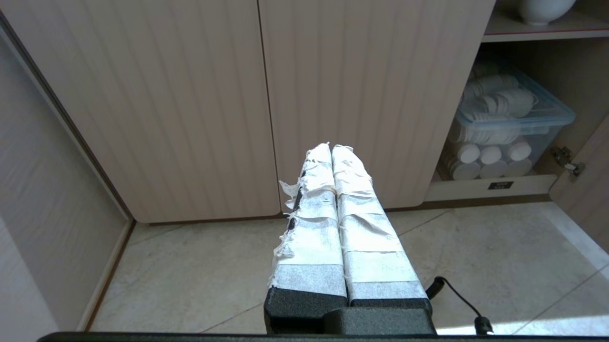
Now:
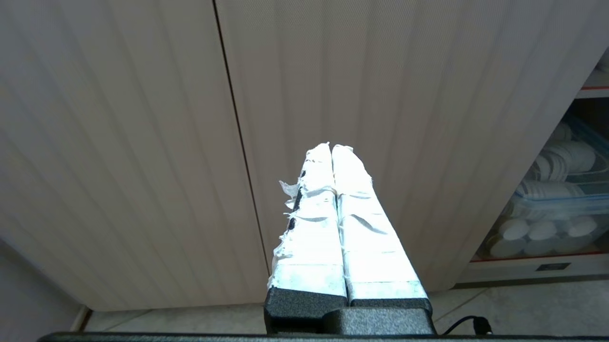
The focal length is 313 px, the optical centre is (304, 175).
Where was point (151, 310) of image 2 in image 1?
[181, 226]
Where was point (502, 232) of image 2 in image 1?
[459, 156]
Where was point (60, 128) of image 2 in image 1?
[142, 47]
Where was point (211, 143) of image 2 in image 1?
[242, 60]
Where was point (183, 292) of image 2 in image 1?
[210, 203]
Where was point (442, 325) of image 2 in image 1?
[415, 233]
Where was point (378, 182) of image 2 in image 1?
[358, 96]
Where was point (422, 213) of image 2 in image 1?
[392, 126]
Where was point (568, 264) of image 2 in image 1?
[512, 182]
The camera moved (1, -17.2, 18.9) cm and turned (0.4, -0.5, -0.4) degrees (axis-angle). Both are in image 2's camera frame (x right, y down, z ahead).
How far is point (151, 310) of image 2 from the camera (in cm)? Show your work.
In image 1: (181, 226)
Lens distortion: small
With the camera's turn undone = (181, 226) rotated by (-0.4, 0.5, 0.4) degrees = (184, 227)
Shift in y = 227 - 310 = -83 px
Pixels from centre = 227 - 175 = 52 px
Depth = (focal length * move down - pixels from centre * move ahead) / shift = (313 * (-17.2) - 52 * 18.9) / (-83) = (-5383.6 - 982.8) / (-83) = -6366.4 / (-83) = 76.7 cm
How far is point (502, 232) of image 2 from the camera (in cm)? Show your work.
In image 1: (459, 156)
Lens distortion: small
With the camera's turn undone = (459, 156) rotated by (-0.4, 0.5, 0.4) degrees = (462, 159)
Shift in y = 159 - 232 = -73 px
Pixels from centre = 159 - 175 = -16 px
Depth = (focal length * move down - pixels from centre * move ahead) / shift = (313 * (-17.2) - (-16) * 18.9) / (-73) = (-5383.6 - (-302.4)) / (-73) = -5081.2 / (-73) = 69.6 cm
